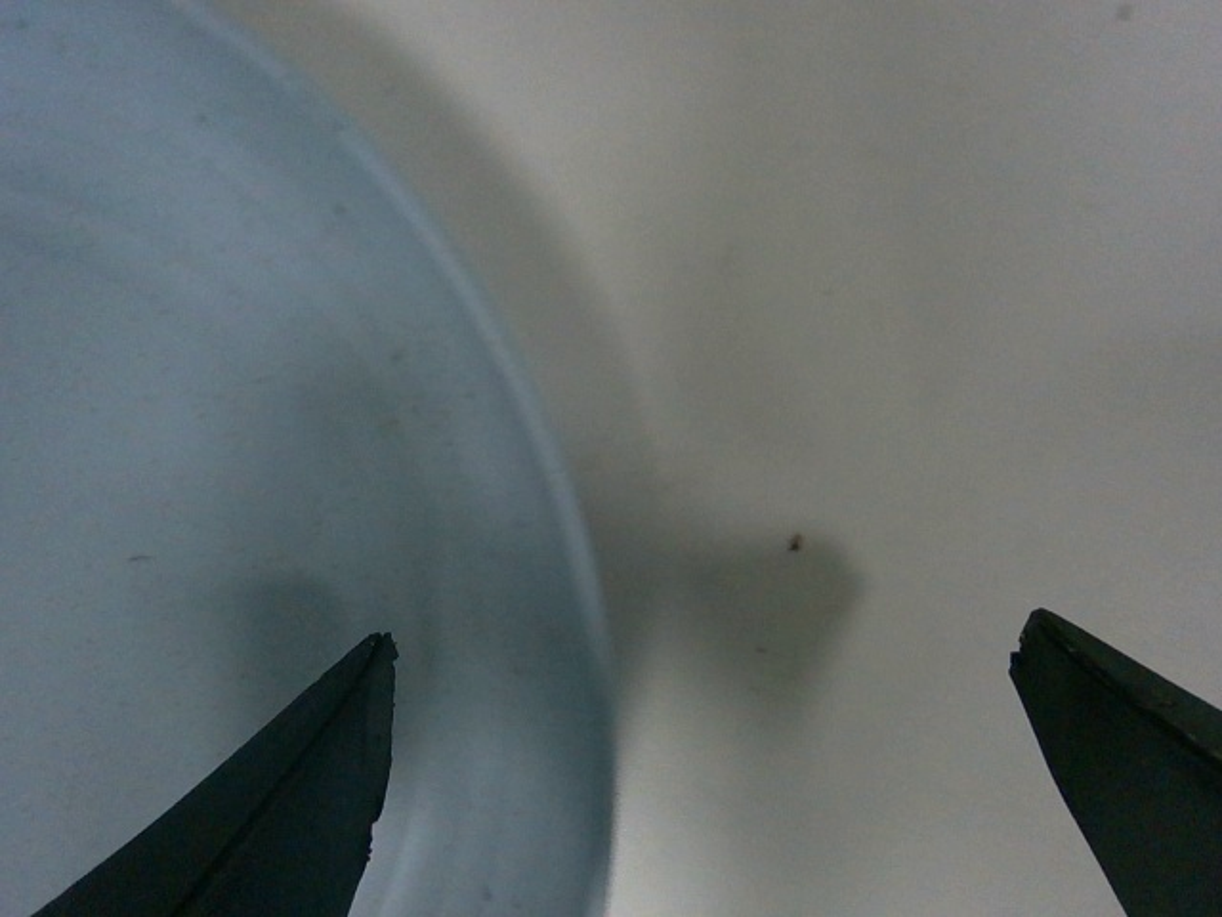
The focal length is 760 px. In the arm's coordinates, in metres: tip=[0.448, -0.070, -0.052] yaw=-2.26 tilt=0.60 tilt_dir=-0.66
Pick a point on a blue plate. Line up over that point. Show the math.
Blue plate: at (277, 453)
Where the gripper would land: (663, 618)
Gap right in the image ≈ -0.057 m
Gap up in the image ≈ 0.025 m
Image right, in the arm's axes = (cos(yaw), sin(yaw)) = (cos(-2.26), sin(-2.26)) = (-0.636, -0.772)
Image up, in the arm's axes = (-sin(yaw), cos(yaw)) = (0.772, -0.636)
Move = gap right × image right + gap up × image up = -0.057 × (-0.636, -0.772) + 0.025 × (0.772, -0.636) = (0.056, 0.028) m
Target = tip + move = (0.448, -0.070) + (0.056, 0.028) = (0.504, -0.042) m
Distance to move = √(0.056² + 0.028²) = 0.063 m
Lined up before the move (within 0.02 m)? 0.063 ≥ 0.02, so no
